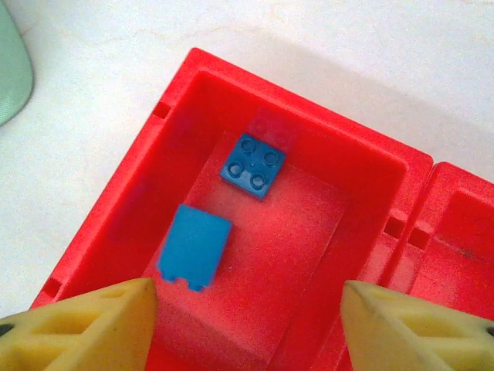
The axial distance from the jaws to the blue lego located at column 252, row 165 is 10.4 centimeters.
